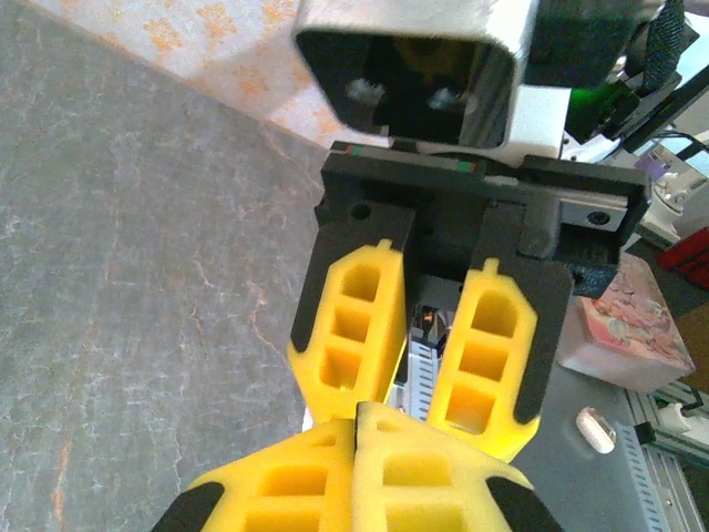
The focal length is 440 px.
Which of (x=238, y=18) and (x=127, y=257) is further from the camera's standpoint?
(x=238, y=18)

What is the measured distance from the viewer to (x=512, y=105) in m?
0.09

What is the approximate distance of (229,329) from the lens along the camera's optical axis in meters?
0.47

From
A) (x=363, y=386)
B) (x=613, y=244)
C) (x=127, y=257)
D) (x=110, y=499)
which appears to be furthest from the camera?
(x=127, y=257)

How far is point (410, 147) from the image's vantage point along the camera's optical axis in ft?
0.47

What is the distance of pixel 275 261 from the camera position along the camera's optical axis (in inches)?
21.70

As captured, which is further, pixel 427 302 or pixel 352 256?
pixel 427 302

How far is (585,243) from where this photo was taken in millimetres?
139

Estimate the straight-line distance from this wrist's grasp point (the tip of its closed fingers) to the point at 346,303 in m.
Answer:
0.04

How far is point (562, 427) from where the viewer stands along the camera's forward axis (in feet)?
2.00

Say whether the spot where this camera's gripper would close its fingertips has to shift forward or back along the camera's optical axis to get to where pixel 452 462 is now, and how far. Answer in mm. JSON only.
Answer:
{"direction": "back", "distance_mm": 25}

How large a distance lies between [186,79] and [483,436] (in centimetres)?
76.1

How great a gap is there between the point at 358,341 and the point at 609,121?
17.5 cm

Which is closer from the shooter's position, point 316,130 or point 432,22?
point 432,22

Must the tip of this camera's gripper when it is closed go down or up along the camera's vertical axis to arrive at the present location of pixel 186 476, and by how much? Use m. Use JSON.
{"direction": "down", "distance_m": 0.143}

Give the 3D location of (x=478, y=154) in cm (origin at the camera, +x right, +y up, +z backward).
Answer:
(4.2, 3.6, -14.0)

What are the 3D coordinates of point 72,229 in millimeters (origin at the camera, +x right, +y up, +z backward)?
(-287, 39, -449)

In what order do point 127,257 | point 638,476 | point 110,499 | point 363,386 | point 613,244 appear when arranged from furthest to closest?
1. point 638,476
2. point 127,257
3. point 110,499
4. point 613,244
5. point 363,386

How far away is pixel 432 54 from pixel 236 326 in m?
0.43

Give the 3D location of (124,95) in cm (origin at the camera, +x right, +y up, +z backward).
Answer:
(-31.2, 23.8, -60.0)

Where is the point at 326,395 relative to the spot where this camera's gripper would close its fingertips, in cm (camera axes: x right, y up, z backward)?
(-0.7, 0.1, -2.2)

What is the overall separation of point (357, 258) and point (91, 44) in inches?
27.90

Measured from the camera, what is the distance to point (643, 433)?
2.228ft

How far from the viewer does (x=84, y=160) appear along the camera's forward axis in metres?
0.51

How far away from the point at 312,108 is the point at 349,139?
81 millimetres

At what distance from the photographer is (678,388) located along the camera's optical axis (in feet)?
2.64

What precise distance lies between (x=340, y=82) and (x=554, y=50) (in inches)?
1.66
